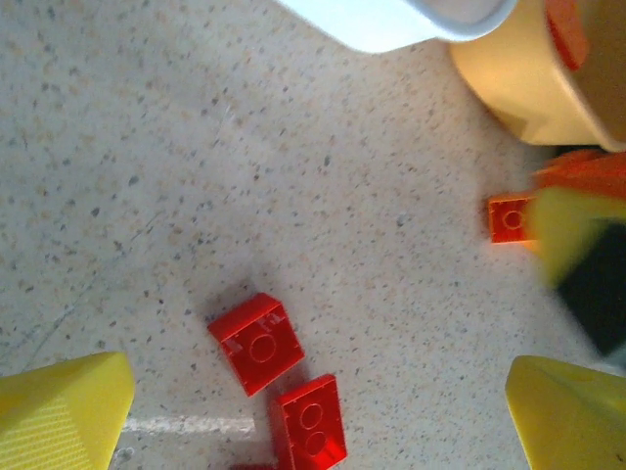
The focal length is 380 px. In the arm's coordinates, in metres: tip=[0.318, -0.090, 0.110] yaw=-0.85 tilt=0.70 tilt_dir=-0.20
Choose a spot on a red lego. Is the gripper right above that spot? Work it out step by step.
Red lego: pixel (255, 335)
Where the gripper would land: (202, 296)
Error right in the image ≈ 0.017 m
Error up in the image ≈ -0.015 m
Image right, in the arm's axes = (cos(yaw), sin(yaw)) = (cos(-0.85), sin(-0.85)) = (0.660, -0.751)
Image up, in the arm's axes = (-sin(yaw), cos(yaw)) = (0.751, 0.660)
Move = error right × image right + error up × image up = 0.017 × (0.660, -0.751) + (-0.015) × (0.751, 0.660) = (0.000, -0.023) m
New position = tip + move = (0.318, -0.090) + (0.000, -0.023) = (0.318, -0.113) m
Distance to move = √(0.000² + (-0.023)²) = 0.023 m
Lined up (within 0.02 m)? 0.023 ≥ 0.02, so no
